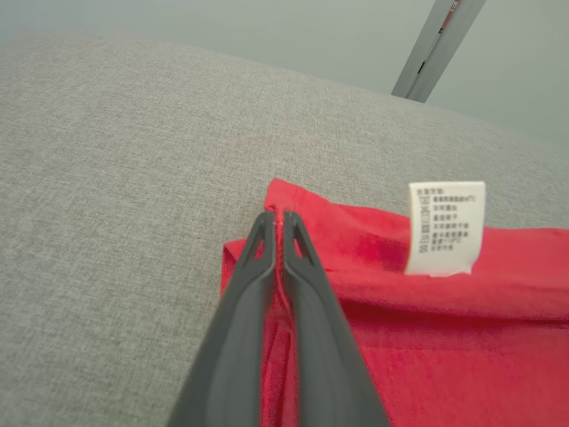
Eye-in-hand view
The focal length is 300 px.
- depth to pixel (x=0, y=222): 13 cm.
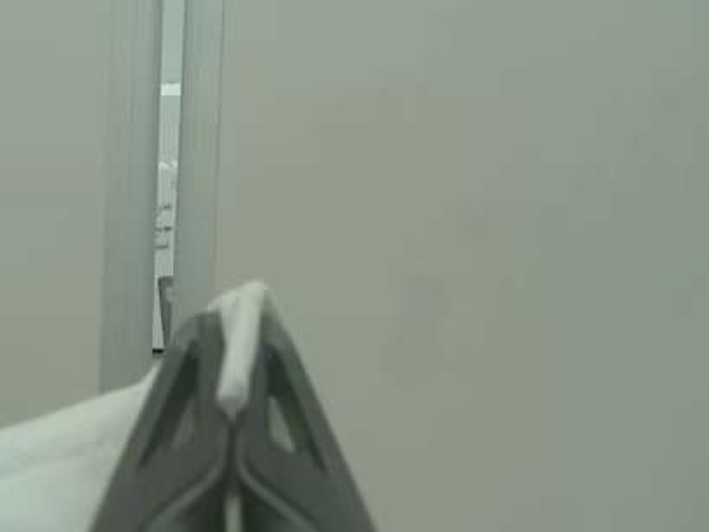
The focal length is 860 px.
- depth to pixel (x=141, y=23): 65 cm.
